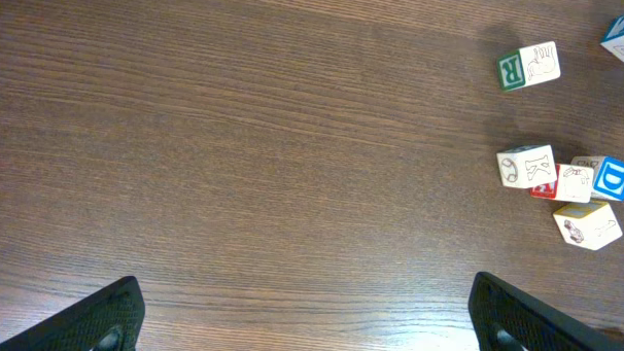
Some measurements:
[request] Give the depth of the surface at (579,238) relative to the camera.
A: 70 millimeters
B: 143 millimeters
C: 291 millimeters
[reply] C
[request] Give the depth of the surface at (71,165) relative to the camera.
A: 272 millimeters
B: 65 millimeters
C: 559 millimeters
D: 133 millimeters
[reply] A
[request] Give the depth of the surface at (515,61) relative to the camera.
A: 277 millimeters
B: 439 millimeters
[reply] A
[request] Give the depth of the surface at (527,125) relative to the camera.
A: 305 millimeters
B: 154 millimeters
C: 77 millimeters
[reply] A
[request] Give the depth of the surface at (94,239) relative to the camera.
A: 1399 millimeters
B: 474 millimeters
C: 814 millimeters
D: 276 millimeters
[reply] D
